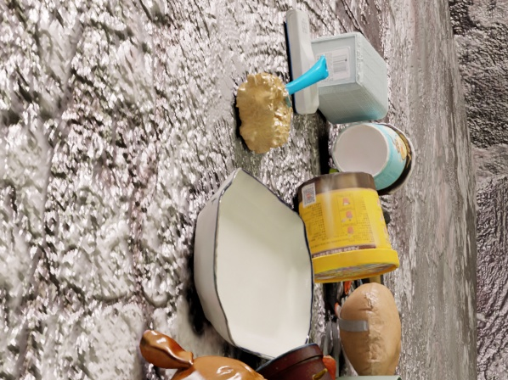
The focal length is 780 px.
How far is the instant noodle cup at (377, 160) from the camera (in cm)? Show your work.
Edge pixels: (332, 155), (412, 155)
Physical span across the line of sight ≈ 11.2 cm
Span in pixels = 412 - 332 = 80 px
Distance = focal length × physical span / span in pixels = 780 × 11.2 / 80 = 109.2 cm
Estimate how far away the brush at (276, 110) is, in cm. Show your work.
Edge pixels: (235, 100), (328, 75)
Physical span across the line of sight ≈ 10.6 cm
Span in pixels = √((328 - 235)² + (100 - 75)²) = 96 px
Distance = focal length × physical span / span in pixels = 780 × 10.6 / 96 = 86.1 cm
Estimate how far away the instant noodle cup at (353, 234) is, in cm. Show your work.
Edge pixels: (330, 173), (359, 279)
Physical span across the line of sight ≈ 13.0 cm
Span in pixels = √((359 - 330)² + (279 - 173)²) = 110 px
Distance = focal length × physical span / span in pixels = 780 × 13.0 / 110 = 92.2 cm
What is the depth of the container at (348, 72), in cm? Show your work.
Edge pixels: (350, 32), (350, 122)
Physical span across the line of sight ≈ 12.1 cm
Span in pixels = 122 - 32 = 90 px
Distance = focal length × physical span / span in pixels = 780 × 12.1 / 90 = 104.9 cm
